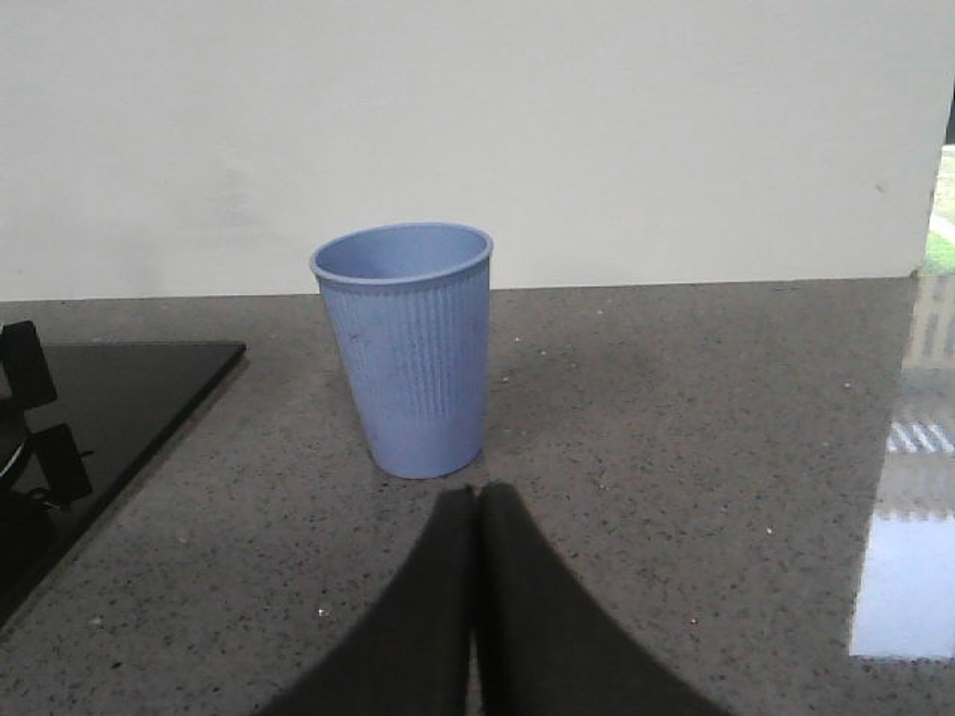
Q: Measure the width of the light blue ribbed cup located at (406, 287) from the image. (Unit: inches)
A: ~2.6 in
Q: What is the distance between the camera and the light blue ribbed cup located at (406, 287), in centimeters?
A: ~29.2 cm
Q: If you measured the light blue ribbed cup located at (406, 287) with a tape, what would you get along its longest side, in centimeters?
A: ~12.6 cm
